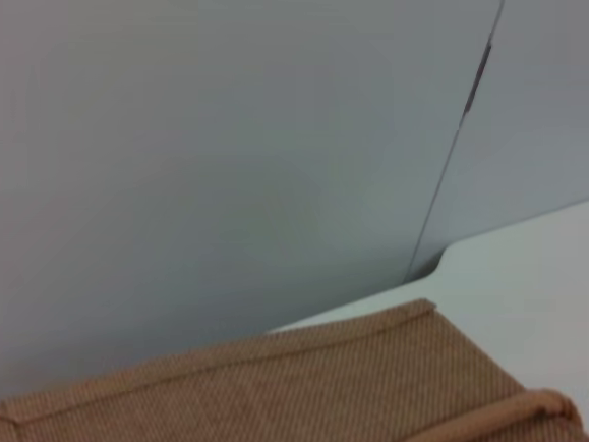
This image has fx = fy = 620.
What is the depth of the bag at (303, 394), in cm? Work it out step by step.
Physical size ~ 25.1 cm
Endpoints: (35, 394), (561, 394)
Size in the image = 561 - 35 = 526 px
Depth = focal length * physical size / size in the image = 620 * 25.1 / 526 = 29.6 cm
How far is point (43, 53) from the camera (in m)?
0.237
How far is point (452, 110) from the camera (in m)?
0.388
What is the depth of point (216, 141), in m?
0.301
